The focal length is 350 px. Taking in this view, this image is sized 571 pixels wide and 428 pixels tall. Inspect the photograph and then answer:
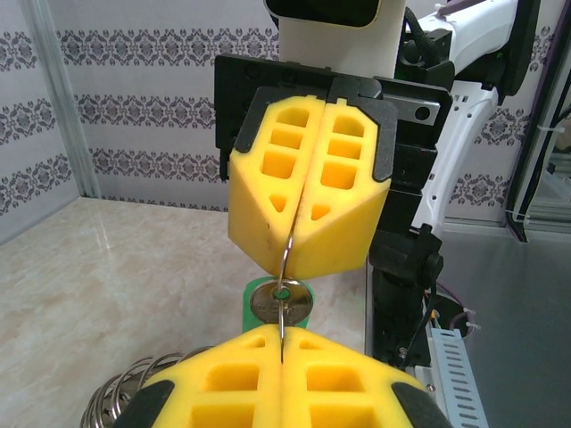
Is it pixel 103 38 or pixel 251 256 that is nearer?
pixel 251 256

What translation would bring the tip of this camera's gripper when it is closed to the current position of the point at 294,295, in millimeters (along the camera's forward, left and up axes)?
(5, -4, 12)

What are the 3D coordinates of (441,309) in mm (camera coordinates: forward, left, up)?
(527, -244, -140)

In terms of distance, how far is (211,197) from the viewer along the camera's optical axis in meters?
0.875

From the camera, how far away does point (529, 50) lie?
0.395m

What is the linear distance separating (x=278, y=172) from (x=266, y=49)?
0.652 metres

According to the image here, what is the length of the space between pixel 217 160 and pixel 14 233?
45.8 centimetres

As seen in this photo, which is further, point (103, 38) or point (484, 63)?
point (103, 38)

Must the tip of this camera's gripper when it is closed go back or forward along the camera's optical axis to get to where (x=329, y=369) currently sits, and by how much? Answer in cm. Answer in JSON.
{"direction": "back", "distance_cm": 2.2}

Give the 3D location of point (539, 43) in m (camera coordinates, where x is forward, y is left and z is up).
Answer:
(0.585, -0.437, 0.293)

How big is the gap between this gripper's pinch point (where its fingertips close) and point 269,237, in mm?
29

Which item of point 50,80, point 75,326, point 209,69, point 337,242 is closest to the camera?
point 337,242

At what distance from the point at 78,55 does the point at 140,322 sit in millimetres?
631

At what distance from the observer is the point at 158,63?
74.8cm

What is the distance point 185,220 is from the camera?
2.522 ft

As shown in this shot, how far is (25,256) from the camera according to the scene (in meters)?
0.655

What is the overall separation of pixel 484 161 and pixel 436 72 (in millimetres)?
530

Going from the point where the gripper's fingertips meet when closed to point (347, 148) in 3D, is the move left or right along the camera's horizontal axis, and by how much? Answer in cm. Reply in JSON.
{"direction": "right", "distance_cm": 2.2}

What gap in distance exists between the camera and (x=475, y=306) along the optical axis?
0.531 meters

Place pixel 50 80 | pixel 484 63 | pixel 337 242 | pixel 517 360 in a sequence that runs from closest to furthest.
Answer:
pixel 337 242, pixel 484 63, pixel 517 360, pixel 50 80

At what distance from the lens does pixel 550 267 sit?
61.0 centimetres

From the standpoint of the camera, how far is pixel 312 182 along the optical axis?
10.5cm

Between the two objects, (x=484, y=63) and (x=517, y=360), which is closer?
(x=484, y=63)

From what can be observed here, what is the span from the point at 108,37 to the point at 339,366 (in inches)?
34.45

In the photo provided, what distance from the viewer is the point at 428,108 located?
149 mm

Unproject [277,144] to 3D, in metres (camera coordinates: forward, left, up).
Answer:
(0.121, 0.001, 0.025)

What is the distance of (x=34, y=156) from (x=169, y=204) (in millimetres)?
315
